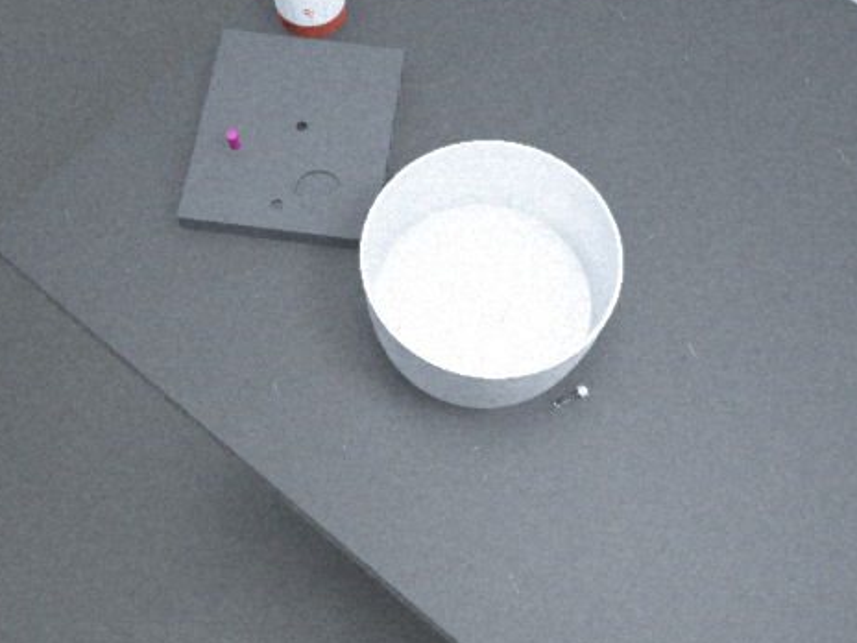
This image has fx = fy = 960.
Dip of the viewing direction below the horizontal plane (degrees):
68
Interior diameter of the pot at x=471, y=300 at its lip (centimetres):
17
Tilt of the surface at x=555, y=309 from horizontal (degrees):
0
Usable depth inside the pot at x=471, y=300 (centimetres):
8
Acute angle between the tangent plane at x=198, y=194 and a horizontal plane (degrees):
0
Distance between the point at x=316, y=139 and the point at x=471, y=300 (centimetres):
18
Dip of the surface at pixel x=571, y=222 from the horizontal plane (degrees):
85
